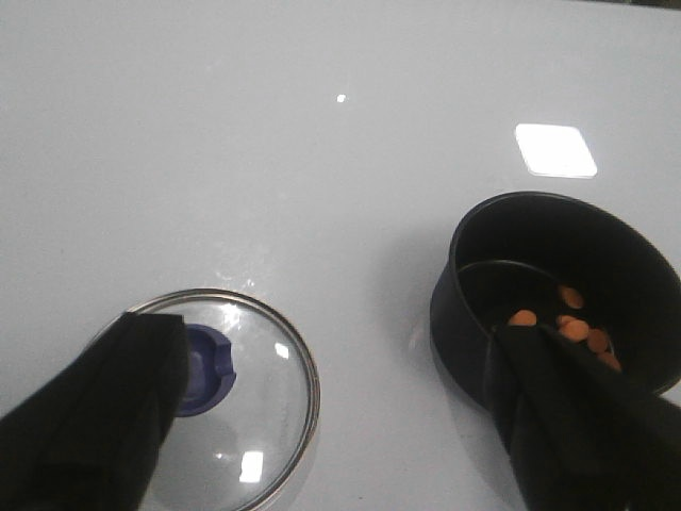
From where the picture was taken, the blue knob at pixel (209, 368) is about thirty-three centimetres away.
Between point (484, 350) and point (21, 217), the one that lies farther from the camera is point (21, 217).
Relative to the camera, point (503, 313) sits at a depth of forty-three centimetres.
Point (327, 229) is at a depth of forty-eight centimetres.
The range from the camera to point (150, 174) is forty-nine centimetres.
The camera sees point (304, 185) at a depth of fifty-one centimetres.
